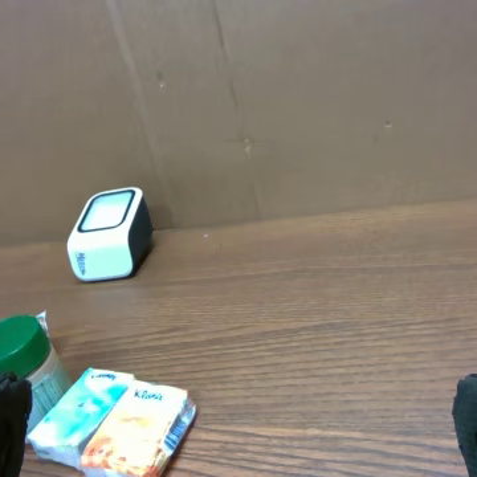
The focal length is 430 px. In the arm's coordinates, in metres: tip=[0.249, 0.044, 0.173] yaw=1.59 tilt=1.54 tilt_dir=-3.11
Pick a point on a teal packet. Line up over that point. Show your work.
Teal packet: pixel (61, 435)
Where the gripper would land: below the image
Gap right in the image ≈ -0.174 m
Gap up in the image ≈ 0.142 m
Image right, in the arm's axes = (cos(yaw), sin(yaw)) = (cos(1.59), sin(1.59)) = (-0.019, 1.000)
Image up, in the arm's axes = (-sin(yaw), cos(yaw)) = (-1.000, -0.019)
Move = gap right * image right + gap up * image up = -0.174 * (-0.019, 1.000) + 0.142 * (-1.000, -0.019) = (-0.139, -0.177) m
Goal = tip + move = (0.249, 0.044) + (-0.139, -0.177) = (0.110, -0.133) m
Length of the move = sqrt((-0.139)^2 + (-0.177)^2) = 0.225 m
Lined up before the move (within 0.02 m)? 0.225 >= 0.02, so no
